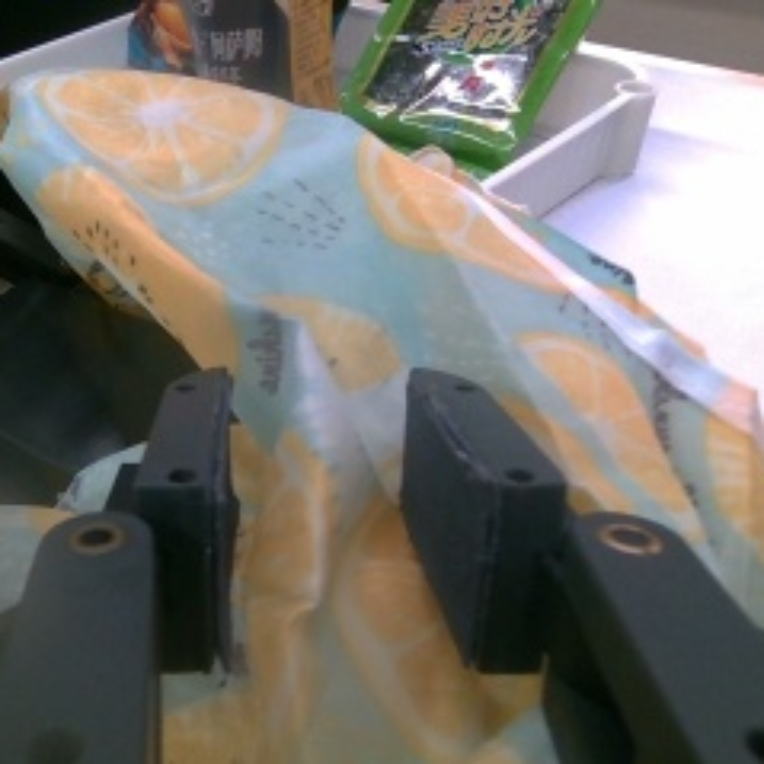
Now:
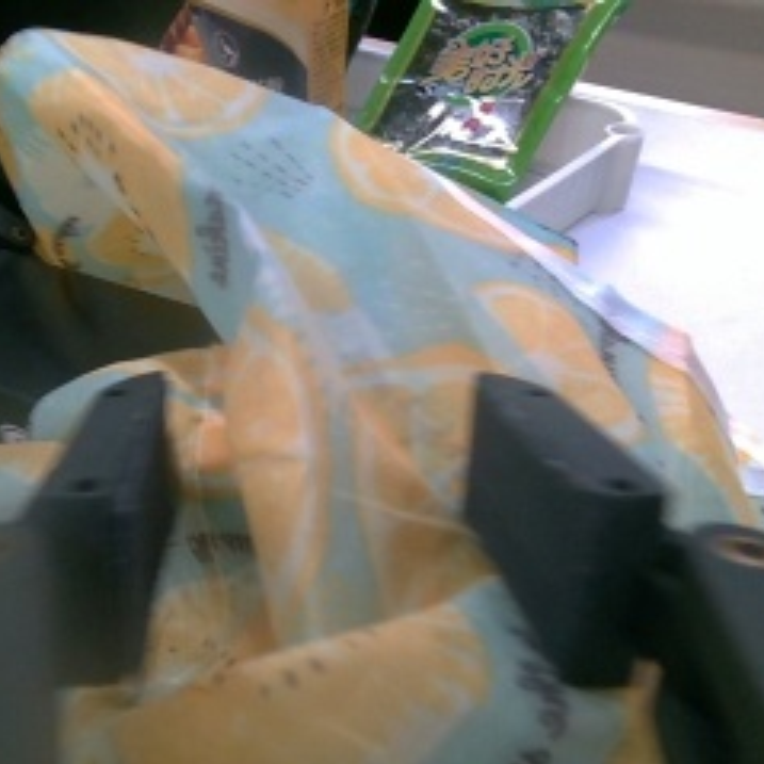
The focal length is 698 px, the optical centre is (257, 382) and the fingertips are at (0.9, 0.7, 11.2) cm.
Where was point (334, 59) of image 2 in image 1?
[318, 7]
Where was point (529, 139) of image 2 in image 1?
[531, 99]
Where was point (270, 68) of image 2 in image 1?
[248, 20]
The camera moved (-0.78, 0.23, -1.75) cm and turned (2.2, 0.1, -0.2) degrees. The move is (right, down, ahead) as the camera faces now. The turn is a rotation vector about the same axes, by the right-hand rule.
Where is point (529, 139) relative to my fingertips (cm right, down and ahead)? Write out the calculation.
Same point in image 1: (531, 99)
Lens distortion: small
Corrected for the turn = (531, 99) rotated by (-2.2, -0.1, 0.2) degrees = (527, 131)
Parallax in y = 131 - 139 = -8 px, too small to triangulate
Depth by eye: about 32.1 cm
Right of the camera: about 12.6 cm
Down from the camera: about -11.3 cm
From the fingertips = (right, down, depth) - fingertips = (12.6, -11.3, 32.1) - (0.9, 0.7, 11.2) = (11.7, -12.0, 20.9) cm
Between the fingers? no
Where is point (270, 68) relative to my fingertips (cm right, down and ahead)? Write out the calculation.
Same point in image 1: (248, 20)
Lens distortion: small
Corrected for the turn = (248, 20) rotated by (-2.2, -0.1, 0.2) degrees = (248, 53)
Parallax in x = 248 - 270 = -22 px
Pixels from centre = 248 - 257 = -9 px
Depth = (focal length * move right - pixels from centre * move ahead) / parallax = (698 * (-0.78) - (-9) * (-1.75)) / (-22) = (-544.44 - 15.75) / (-22) = -560.19 / (-22) = 25.5 cm
Right of the camera = (x - centre x) * depth / focal length = (270 - 257) * 25.5 / 698 = 0.5 cm
Down from the camera = (y - centre y) * depth / focal length = (68 - 382) * 25.5 / 698 = -11.5 cm
From the fingertips = (right, down, depth) - fingertips = (0.5, -11.5, 25.5) - (0.9, 0.7, 11.2) = (-0.4, -12.2, 14.3) cm
Between the fingers? no
